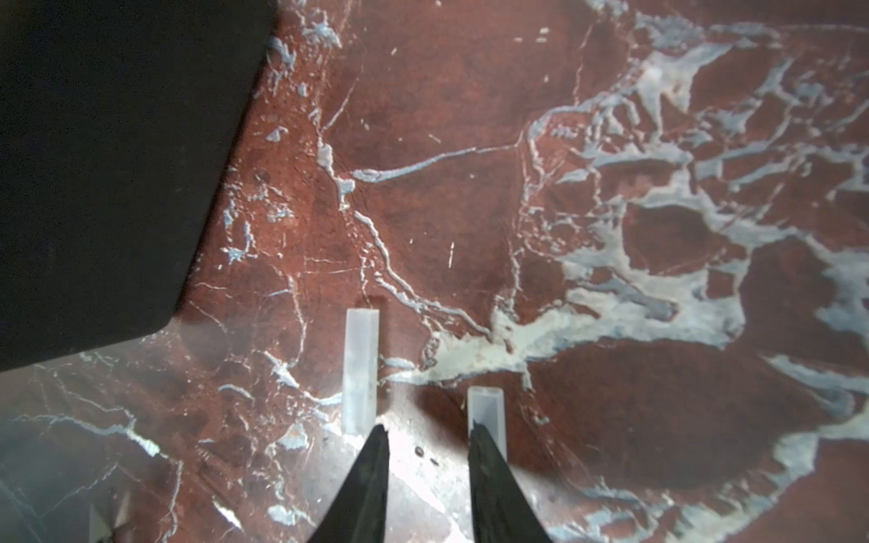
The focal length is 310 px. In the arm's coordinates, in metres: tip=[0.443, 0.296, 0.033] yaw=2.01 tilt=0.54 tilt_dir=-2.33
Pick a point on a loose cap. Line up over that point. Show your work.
Loose cap: at (360, 371)
Where the gripper would land: (437, 419)
Gap right in the picture ≈ -0.025 m
Gap up in the picture ≈ 0.016 m
Picture right, in the arm's axes = (cos(yaw), sin(yaw)) = (cos(2.01), sin(2.01)) = (-0.425, 0.905)
Picture up, in the arm's axes = (-sin(yaw), cos(yaw)) = (-0.905, -0.425)
Move = gap right · picture right + gap up · picture up = -0.025 · (-0.425, 0.905) + 0.016 · (-0.905, -0.425) = (-0.004, -0.029) m
Target = tip + move = (0.443, 0.296) + (-0.004, -0.029) = (0.439, 0.267) m
Distance to move = √((-0.004)² + (-0.029)²) = 0.029 m
Lined up to begin with (within 0.02 m)? 0.029 ≥ 0.02, so no
